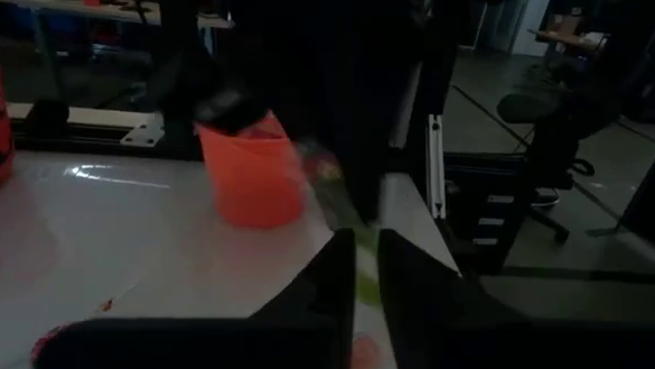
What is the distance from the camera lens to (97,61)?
3497mm

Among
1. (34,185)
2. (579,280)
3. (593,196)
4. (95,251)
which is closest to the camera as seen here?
(95,251)

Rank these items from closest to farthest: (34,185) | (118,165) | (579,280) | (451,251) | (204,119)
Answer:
1. (204,119)
2. (451,251)
3. (34,185)
4. (118,165)
5. (579,280)

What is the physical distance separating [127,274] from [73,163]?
258 millimetres

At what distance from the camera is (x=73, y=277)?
33.4 cm

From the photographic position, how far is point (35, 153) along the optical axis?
0.522 metres

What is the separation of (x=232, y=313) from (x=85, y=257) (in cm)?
16.3

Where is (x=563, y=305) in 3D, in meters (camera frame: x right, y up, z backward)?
(0.988, -0.506, -1.477)

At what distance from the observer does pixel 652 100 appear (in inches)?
147.02

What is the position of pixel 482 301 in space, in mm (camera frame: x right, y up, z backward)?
(28, -21, -64)

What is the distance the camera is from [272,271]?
1.191 feet

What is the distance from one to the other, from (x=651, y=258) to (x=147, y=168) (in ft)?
7.740

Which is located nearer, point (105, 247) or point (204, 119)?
point (204, 119)

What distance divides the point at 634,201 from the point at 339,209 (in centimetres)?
255.0

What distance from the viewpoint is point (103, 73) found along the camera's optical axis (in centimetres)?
339.9

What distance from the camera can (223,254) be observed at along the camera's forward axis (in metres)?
0.378

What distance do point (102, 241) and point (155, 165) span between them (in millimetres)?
172

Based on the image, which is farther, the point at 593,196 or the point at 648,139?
the point at 648,139

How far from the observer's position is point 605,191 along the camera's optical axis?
8.072 feet

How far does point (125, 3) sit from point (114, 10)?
0.742 feet

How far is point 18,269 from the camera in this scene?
0.336m

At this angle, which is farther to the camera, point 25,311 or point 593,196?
point 593,196

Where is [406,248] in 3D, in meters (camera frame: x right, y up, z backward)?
(0.020, -0.016, -0.091)
